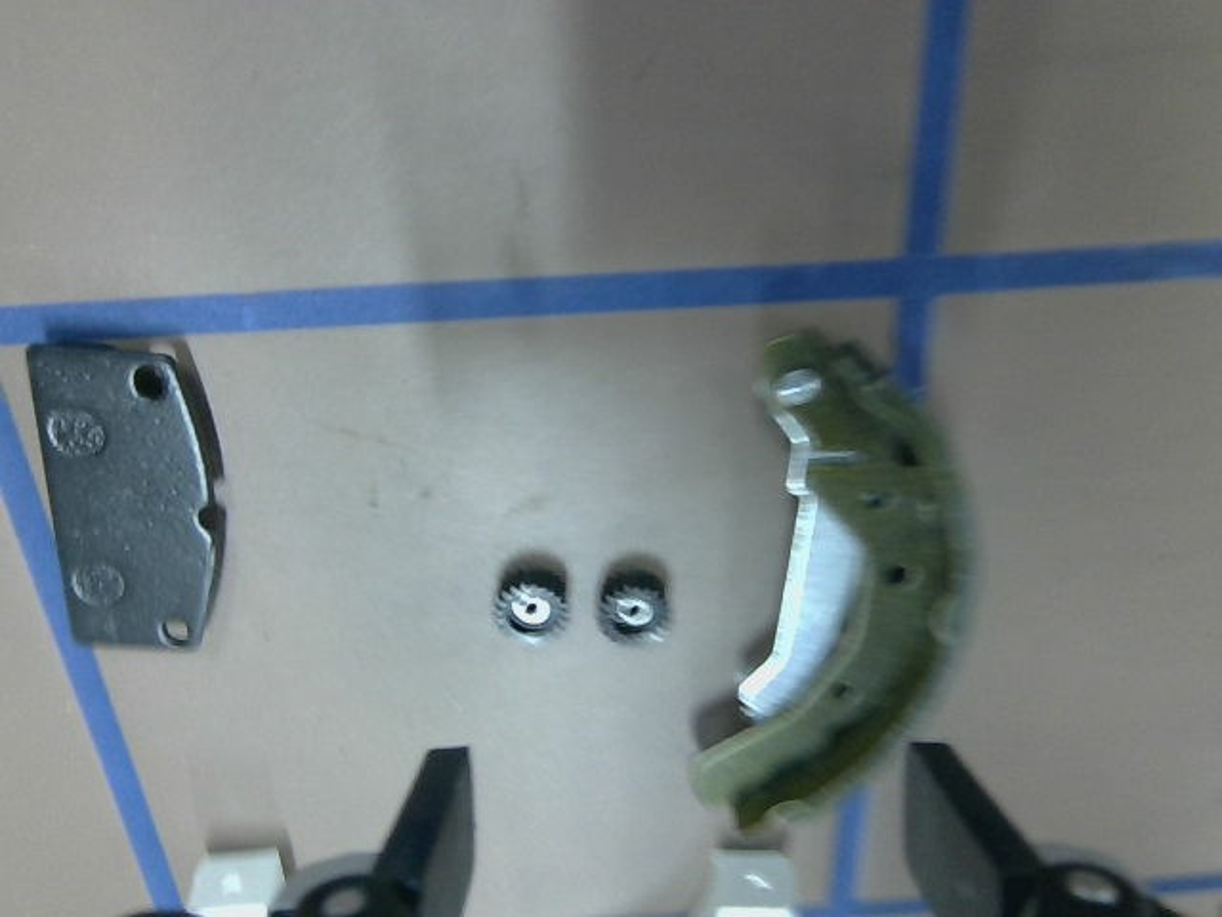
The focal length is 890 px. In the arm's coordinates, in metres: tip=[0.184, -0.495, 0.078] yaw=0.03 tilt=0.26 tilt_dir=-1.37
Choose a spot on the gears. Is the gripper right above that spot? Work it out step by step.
Gears: pixel (531, 608)
Spot straight below the gripper: (644, 532)
Gap right in the image ≈ -0.034 m
Gap up in the image ≈ -0.025 m
Image right, in the arm's axes = (cos(yaw), sin(yaw)) = (cos(0.03), sin(0.03)) = (1.000, 0.030)
Image up, in the arm's axes = (-sin(yaw), cos(yaw)) = (-0.030, 1.000)
Move = gap right * image right + gap up * image up = -0.034 * (1.000, 0.030) + (-0.025) * (-0.030, 1.000) = (-0.033, -0.026) m
Goal = tip + move = (0.184, -0.495) + (-0.033, -0.026) = (0.151, -0.521) m
Length of the move = sqrt((-0.033)^2 + (-0.026)^2) = 0.042 m
Lined up (within 0.02 m)? 0.042 >= 0.02, so no
